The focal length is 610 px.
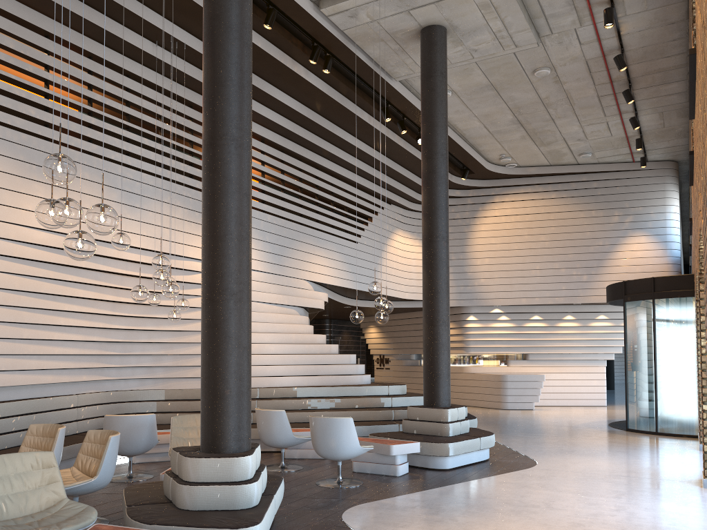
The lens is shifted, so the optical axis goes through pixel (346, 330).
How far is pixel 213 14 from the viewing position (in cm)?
455

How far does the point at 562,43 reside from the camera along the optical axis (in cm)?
926

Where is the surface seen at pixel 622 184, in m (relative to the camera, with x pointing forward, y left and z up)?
(15.06, -6.83, 3.62)

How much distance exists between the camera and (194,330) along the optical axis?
935 centimetres

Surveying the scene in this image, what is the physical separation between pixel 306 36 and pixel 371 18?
1067 mm

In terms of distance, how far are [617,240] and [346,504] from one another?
12.1 metres

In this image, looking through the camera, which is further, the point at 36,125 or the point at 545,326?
the point at 545,326

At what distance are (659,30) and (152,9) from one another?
712 centimetres

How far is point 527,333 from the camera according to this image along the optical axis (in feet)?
55.1

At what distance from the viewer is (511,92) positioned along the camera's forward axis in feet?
35.9

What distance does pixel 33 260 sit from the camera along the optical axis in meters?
7.04

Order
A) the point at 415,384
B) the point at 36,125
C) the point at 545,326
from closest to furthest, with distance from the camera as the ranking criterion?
the point at 36,125
the point at 545,326
the point at 415,384

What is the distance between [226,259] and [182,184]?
16.8 feet

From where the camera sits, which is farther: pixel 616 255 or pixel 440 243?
pixel 616 255

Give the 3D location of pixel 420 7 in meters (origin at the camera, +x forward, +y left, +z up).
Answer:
(8.05, -0.98, 4.27)

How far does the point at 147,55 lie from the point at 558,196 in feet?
35.8

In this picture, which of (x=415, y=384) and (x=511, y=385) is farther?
(x=415, y=384)

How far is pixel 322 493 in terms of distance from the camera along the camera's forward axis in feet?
20.6

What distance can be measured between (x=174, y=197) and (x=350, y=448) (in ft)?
15.3

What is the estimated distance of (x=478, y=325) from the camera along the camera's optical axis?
53.8 ft

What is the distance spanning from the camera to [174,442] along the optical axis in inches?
258

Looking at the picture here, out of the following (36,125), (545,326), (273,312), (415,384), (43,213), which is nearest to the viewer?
(43,213)

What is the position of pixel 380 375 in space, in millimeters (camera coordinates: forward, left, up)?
(20009, -1129, -1455)
